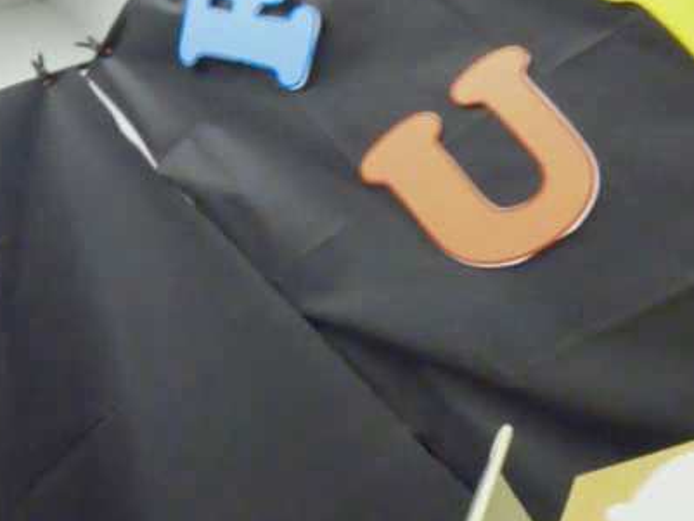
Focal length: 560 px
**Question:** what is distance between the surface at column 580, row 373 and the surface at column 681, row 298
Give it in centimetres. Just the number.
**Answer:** 21.1

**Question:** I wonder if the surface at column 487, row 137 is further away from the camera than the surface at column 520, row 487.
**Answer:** nope

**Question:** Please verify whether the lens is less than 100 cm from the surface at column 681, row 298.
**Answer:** yep

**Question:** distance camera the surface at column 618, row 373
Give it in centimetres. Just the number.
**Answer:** 75.0

